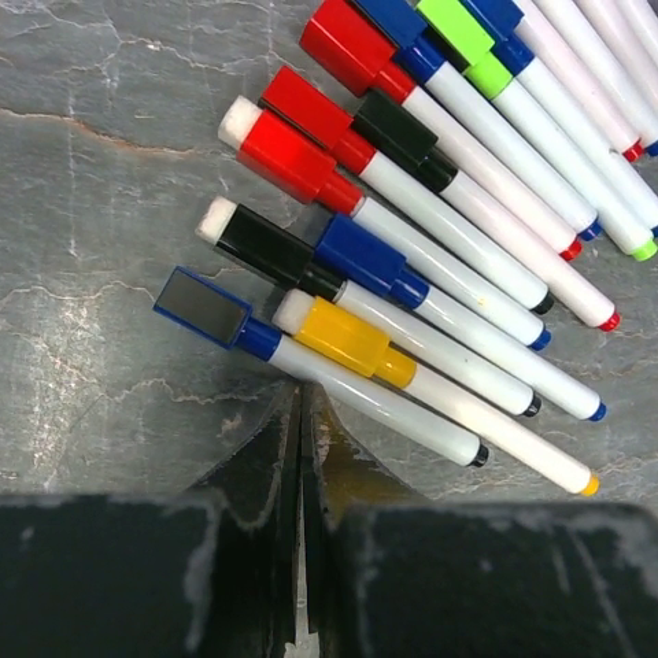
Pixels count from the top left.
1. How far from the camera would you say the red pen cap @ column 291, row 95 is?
14.1 cm
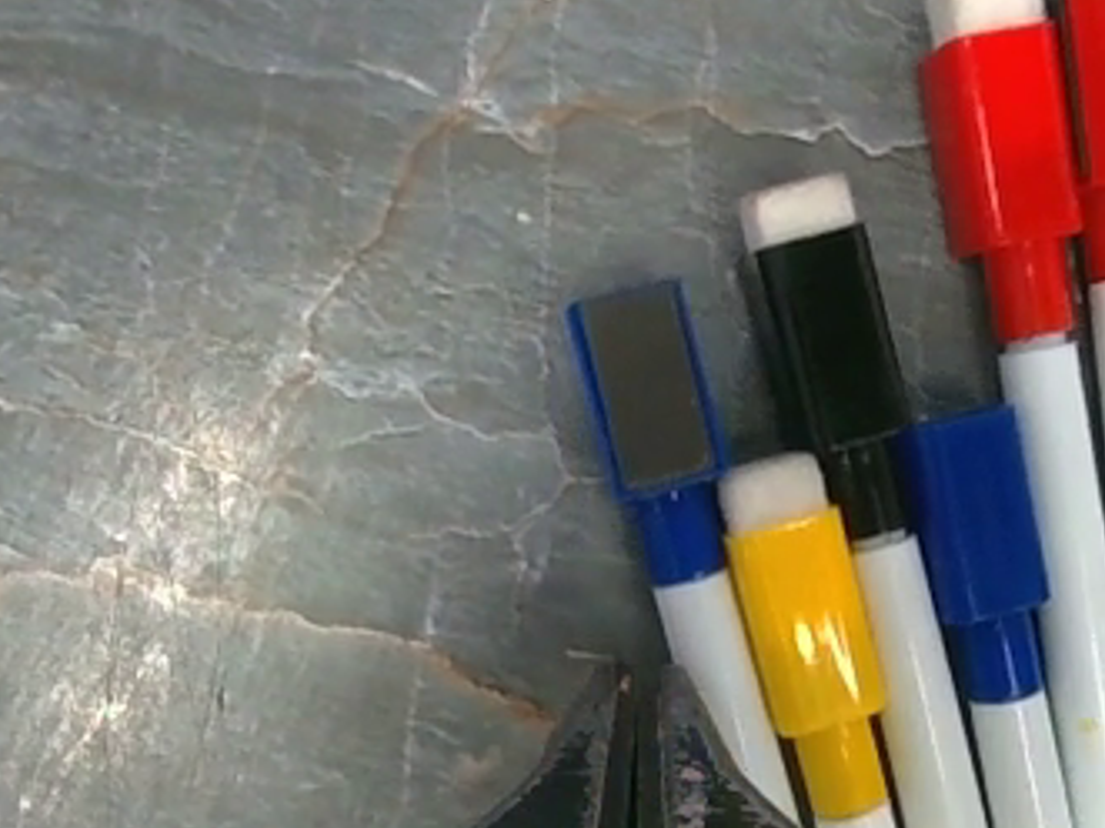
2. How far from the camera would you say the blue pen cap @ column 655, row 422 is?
14.3 cm
